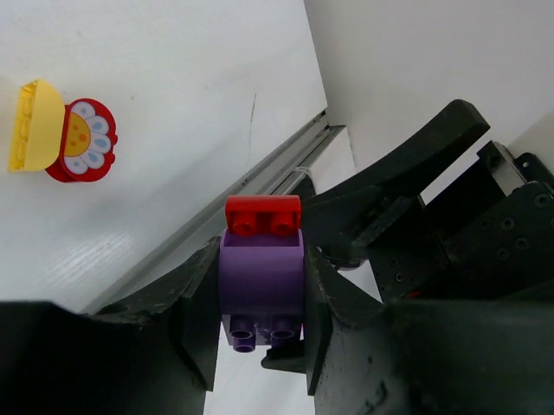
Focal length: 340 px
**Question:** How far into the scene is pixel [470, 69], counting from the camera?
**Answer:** Somewhere near 549 millimetres.

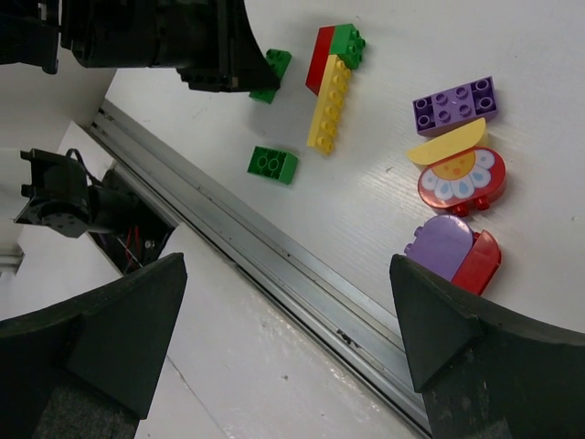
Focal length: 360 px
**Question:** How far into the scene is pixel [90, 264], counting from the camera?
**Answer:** Somewhere near 569 millimetres.

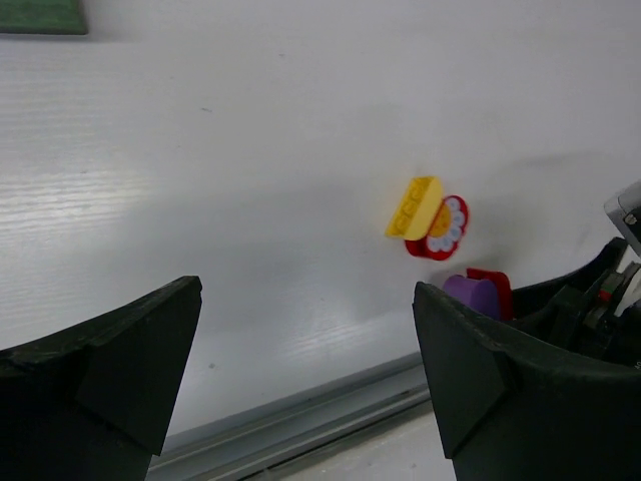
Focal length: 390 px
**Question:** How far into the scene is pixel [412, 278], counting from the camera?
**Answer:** Somewhere near 382 millimetres.

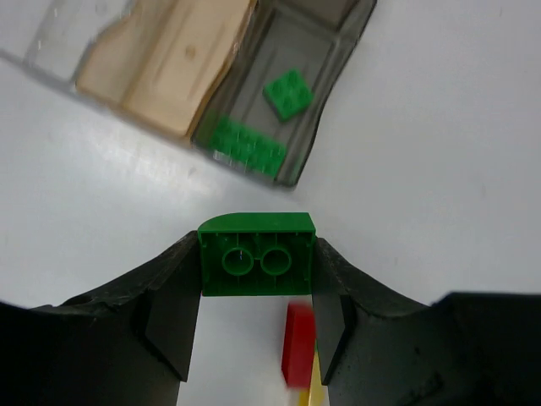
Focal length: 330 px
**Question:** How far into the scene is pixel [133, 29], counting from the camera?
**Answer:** Somewhere near 248 millimetres.

